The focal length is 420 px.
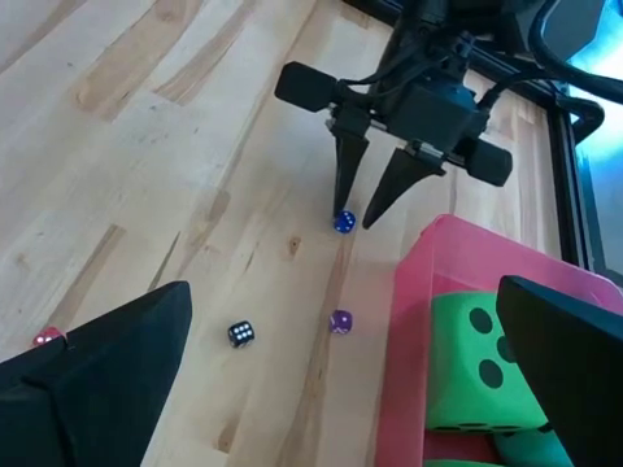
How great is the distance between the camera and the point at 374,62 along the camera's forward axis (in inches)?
19.67

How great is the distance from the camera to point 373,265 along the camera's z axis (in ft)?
1.170

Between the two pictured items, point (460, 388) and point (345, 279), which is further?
point (345, 279)

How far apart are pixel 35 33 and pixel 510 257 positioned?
1.427 feet

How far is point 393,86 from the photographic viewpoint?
292 millimetres

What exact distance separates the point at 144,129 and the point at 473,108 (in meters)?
0.249

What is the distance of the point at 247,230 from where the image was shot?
0.331 meters

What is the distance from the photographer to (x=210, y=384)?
26.8cm

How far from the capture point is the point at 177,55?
39.5 centimetres

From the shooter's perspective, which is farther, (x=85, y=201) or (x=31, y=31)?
(x=31, y=31)

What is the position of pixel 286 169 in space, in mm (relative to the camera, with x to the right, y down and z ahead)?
(-22, -57, 374)

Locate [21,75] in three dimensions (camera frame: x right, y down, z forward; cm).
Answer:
(-22.6, -12.3, 32.8)

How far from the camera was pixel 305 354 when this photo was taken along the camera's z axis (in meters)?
0.299

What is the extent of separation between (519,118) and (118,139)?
1.594 feet

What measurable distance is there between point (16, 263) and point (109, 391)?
24.2 centimetres

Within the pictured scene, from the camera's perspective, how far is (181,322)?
100 millimetres

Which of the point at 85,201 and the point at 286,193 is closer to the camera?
the point at 85,201
